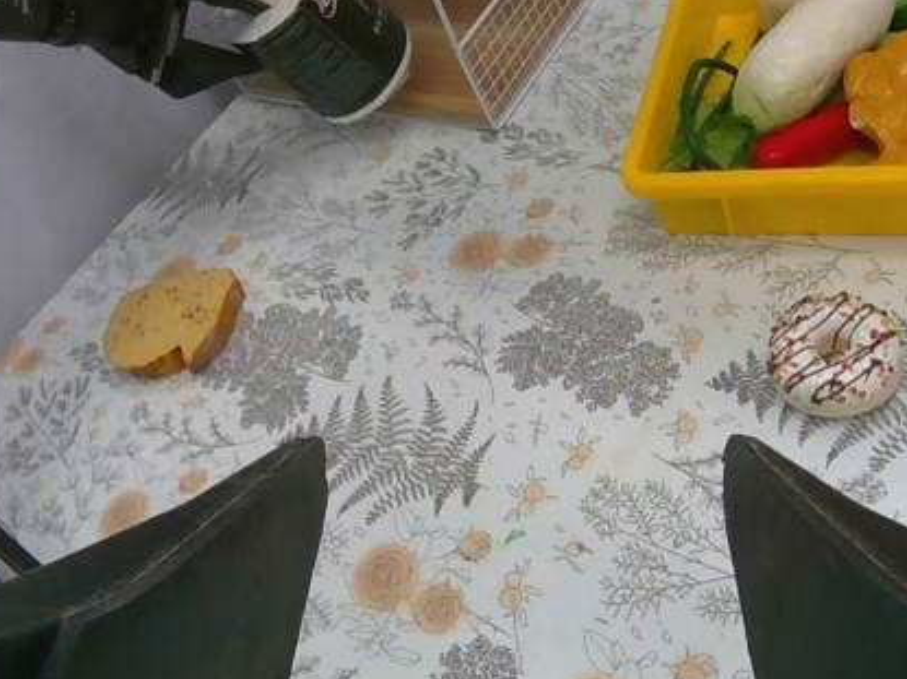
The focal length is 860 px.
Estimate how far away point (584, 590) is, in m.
0.446
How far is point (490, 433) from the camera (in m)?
0.521
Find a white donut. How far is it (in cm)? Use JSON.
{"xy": [838, 348], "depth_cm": 45.0}
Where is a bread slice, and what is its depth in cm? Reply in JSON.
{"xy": [171, 326], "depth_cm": 63.8}
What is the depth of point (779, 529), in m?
0.117
